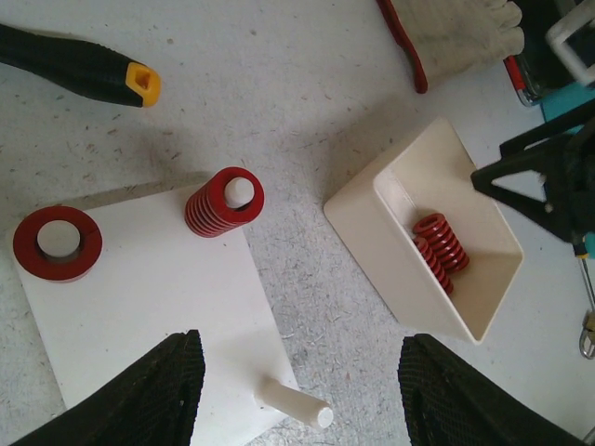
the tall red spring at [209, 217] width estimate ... 0.03 m
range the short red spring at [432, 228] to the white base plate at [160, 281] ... 0.23 m
